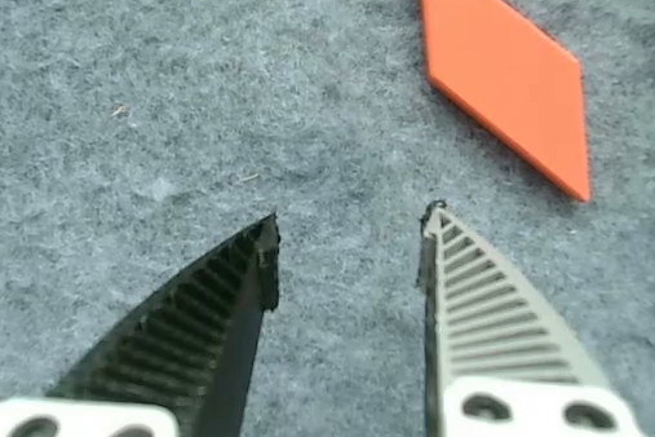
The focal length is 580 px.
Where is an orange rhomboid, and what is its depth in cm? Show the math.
Pixel: (503, 69)
Endpoints: (469, 114), (538, 28)
Size in pixels = sqrt((538 - 469)^2 + (114 - 28)^2) = 110 px
True size: about 2.6 cm
Distance from the camera = focal length * true size / size in pixels = 580 * 2.6 / 110 = 13.7 cm
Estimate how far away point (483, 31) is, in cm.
14.2
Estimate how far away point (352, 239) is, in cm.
15.1
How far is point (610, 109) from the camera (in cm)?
14.7
